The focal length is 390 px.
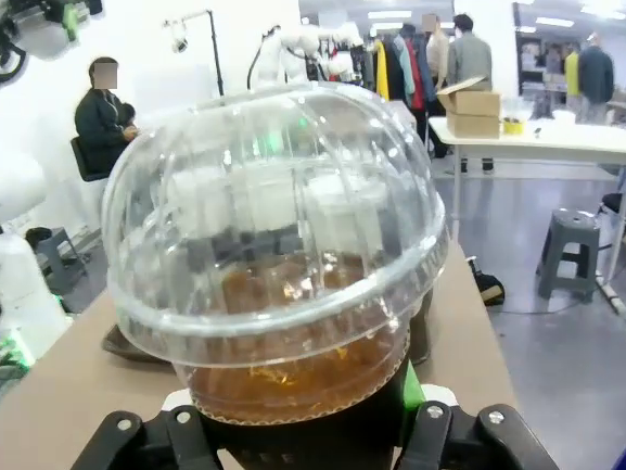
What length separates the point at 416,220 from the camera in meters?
0.088

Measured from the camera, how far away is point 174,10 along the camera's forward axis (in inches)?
89.51

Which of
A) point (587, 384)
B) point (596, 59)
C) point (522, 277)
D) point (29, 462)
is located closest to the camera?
point (29, 462)

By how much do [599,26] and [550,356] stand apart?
18.459ft

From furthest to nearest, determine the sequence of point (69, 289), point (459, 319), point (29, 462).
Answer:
point (69, 289) > point (459, 319) > point (29, 462)

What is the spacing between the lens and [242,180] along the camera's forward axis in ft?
0.277

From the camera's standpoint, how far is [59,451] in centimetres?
30.4

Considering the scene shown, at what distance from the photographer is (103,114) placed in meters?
2.434

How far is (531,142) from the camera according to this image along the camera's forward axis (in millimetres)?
1343

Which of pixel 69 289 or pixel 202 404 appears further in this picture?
pixel 69 289

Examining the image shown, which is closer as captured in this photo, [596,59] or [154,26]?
[154,26]

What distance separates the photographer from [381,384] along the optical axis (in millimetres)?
92

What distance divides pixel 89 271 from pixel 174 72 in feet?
5.364

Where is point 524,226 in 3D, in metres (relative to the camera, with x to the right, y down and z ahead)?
(1.586, -0.076, 2.663)

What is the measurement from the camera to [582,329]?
5.137ft

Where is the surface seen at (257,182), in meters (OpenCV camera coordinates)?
(-0.012, -0.011, 0.084)

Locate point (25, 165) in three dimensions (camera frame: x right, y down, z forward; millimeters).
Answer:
(-531, -133, 583)

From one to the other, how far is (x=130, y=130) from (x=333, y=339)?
280.1cm

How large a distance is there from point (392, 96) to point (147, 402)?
3.688 m

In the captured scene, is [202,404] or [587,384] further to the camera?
[587,384]

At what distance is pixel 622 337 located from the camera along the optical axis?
144.3cm

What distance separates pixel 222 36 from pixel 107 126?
3.358ft

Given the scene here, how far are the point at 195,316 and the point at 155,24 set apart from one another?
282.6cm
